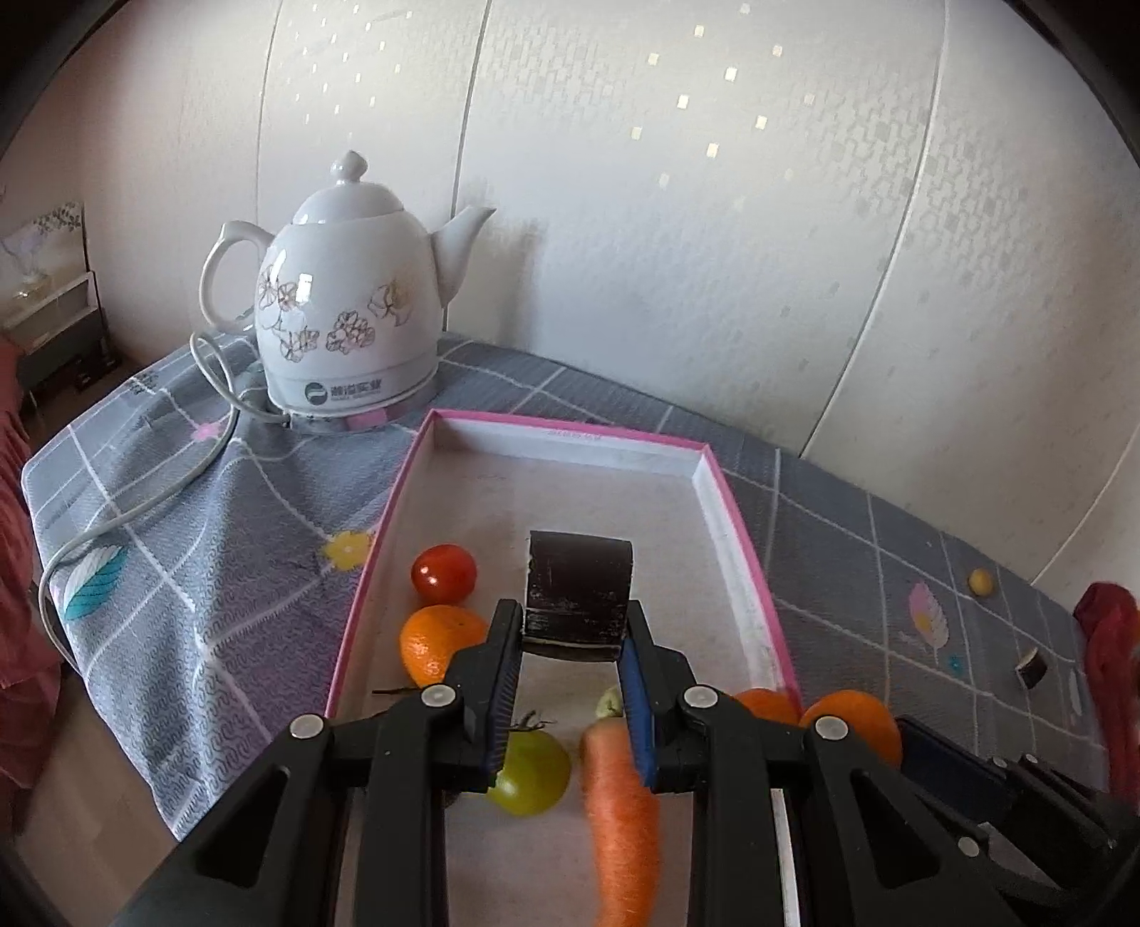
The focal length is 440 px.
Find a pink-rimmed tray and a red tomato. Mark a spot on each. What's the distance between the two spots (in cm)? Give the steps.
Pink-rimmed tray: at (740, 528), depth ≈ 23.9 cm
Red tomato: at (442, 572), depth ≈ 19.2 cm
Difference across the image ≈ 15.8 cm
Depth difference = 23.9 - 19.2 = 4.7 cm
Distance = sqrt(difference across the image^2 + depth difference^2) = sqrt(15.8^2 + 4.7^2) = 16.5 cm
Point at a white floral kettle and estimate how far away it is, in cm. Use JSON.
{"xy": [350, 314], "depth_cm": 23.9}
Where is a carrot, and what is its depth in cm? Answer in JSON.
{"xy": [623, 821], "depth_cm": 12.1}
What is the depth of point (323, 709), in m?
0.150
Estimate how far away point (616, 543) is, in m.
0.112
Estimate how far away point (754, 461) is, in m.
0.345
